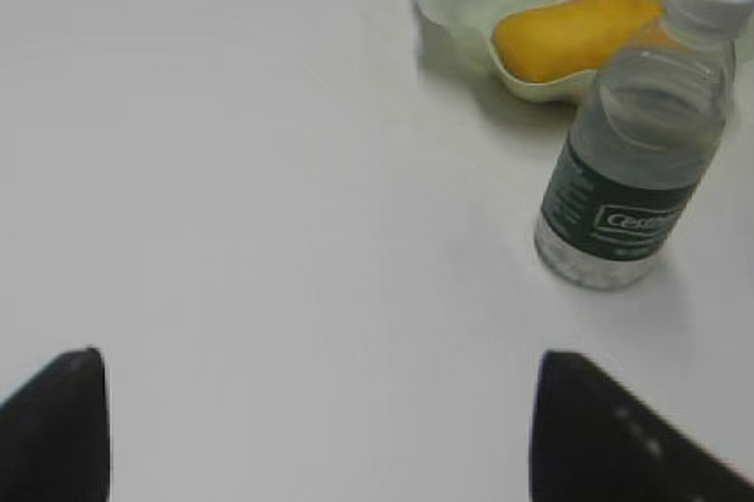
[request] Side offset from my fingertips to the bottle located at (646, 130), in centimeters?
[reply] 14.1 cm to the right, more or less.
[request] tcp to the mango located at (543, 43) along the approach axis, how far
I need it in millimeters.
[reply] 399 mm in the pointing direction.
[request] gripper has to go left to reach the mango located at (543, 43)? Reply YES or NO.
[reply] NO
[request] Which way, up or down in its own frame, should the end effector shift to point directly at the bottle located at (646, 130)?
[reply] Move down.
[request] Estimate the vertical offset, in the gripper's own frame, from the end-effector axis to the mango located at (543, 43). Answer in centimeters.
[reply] Move the gripper 3.5 cm down.
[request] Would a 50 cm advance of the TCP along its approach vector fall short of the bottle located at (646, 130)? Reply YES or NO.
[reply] NO
